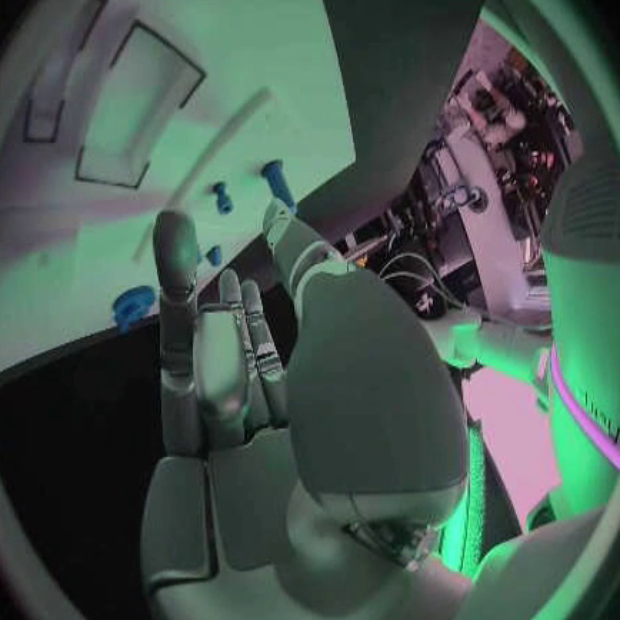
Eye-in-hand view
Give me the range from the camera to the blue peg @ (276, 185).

5.9 inches

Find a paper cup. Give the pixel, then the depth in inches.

I can't answer that: there isn't a paper cup in the photo.

